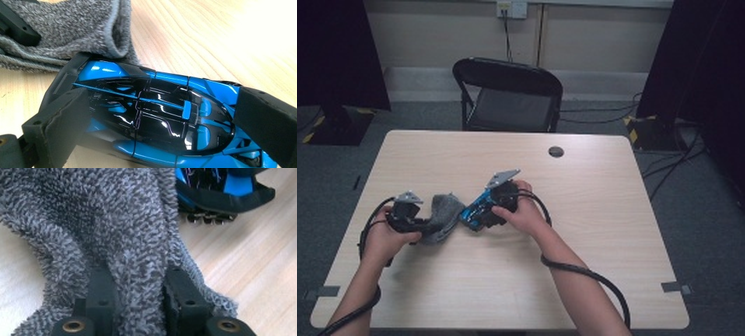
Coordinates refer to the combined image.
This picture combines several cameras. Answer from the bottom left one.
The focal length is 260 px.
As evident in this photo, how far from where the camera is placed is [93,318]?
0.067 m

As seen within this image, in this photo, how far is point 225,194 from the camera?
0.140m

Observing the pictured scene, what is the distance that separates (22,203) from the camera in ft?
0.288

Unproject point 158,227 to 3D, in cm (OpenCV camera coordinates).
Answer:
(0.3, -0.7, 8.4)

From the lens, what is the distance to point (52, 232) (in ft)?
0.293

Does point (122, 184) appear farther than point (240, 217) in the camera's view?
No

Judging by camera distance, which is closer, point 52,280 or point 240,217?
point 52,280

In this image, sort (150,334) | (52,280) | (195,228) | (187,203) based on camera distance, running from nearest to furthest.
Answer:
(150,334), (52,280), (187,203), (195,228)

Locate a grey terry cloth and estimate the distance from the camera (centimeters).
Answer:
[95, 201], 8.5 centimeters

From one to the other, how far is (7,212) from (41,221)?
0.013 meters

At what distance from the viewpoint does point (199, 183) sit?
147 mm

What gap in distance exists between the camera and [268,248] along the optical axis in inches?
7.12

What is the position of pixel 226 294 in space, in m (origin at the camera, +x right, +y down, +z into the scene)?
(0.043, 0.024, 0.153)

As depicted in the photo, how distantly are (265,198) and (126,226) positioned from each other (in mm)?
94

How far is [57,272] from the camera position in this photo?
0.301 ft

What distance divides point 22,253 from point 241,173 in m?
0.122

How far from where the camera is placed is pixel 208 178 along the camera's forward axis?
0.149 m

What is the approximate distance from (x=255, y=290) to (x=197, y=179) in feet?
0.238
